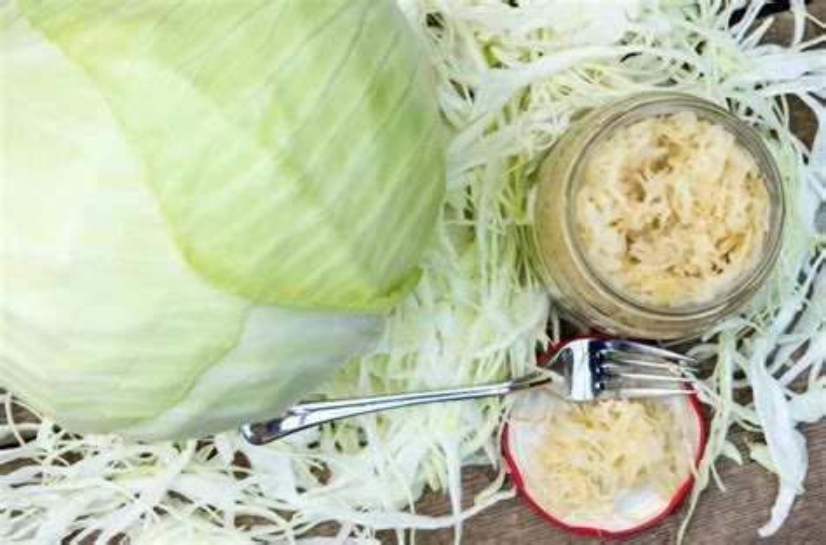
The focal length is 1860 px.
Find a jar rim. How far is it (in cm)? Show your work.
Pixel: (743, 138)
Edge pixels: (622, 100), (748, 295)
Size in the image = √((748 − 622)² + (295 − 100)²) = 232 px
Real size ≈ 8.7 cm
Distance from the camera = focal length × real size ÷ size in the image = 1860 × 8.7 ÷ 232 = 69.7 cm
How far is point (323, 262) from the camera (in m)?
0.618
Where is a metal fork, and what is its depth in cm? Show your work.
Pixel: (577, 383)
Edge pixels: (243, 429), (692, 359)
Size in the image = √((692 − 243)² + (429 − 359)²) = 454 px
Real size ≈ 18.3 cm
Distance from the camera = focal length × real size ÷ size in the image = 1860 × 18.3 ÷ 454 = 75.0 cm
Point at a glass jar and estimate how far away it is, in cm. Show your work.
Pixel: (574, 258)
Edge pixels: (563, 312), (731, 114)
Size in the image = √((731 − 563)² + (312 − 114)²) = 260 px
Real size ≈ 9.8 cm
Distance from the camera = focal length × real size ÷ size in the image = 1860 × 9.8 ÷ 260 = 70.1 cm
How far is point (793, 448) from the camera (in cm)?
76.6
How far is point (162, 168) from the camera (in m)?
0.599
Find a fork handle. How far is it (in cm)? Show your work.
Pixel: (375, 404)
Edge pixels: (243, 429), (549, 376)
Size in the image = √((549 − 243)² + (429 − 376)²) = 311 px
Real size ≈ 12.2 cm
Distance from the camera = focal length × real size ÷ size in the image = 1860 × 12.2 ÷ 311 = 73.0 cm
